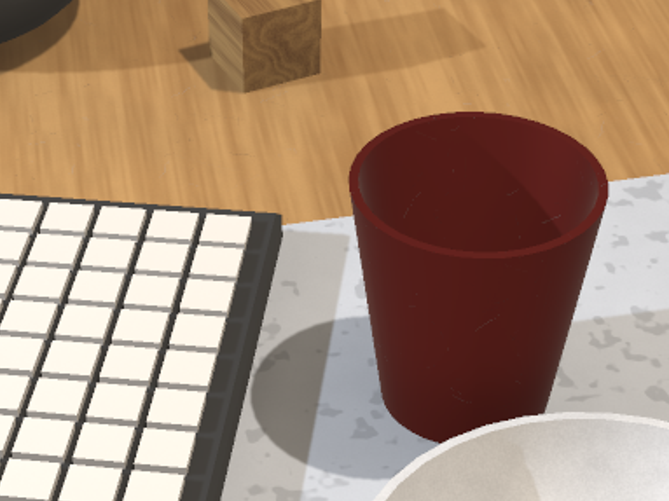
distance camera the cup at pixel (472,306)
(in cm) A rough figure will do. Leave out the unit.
56
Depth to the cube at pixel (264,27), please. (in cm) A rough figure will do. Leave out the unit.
76
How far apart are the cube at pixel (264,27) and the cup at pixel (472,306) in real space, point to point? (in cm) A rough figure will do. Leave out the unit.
24
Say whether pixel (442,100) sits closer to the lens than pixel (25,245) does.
No.
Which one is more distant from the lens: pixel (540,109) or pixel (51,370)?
pixel (540,109)
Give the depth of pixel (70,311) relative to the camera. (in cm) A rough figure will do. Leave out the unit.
63
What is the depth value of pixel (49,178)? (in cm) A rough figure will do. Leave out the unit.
73
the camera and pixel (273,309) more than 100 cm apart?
No.
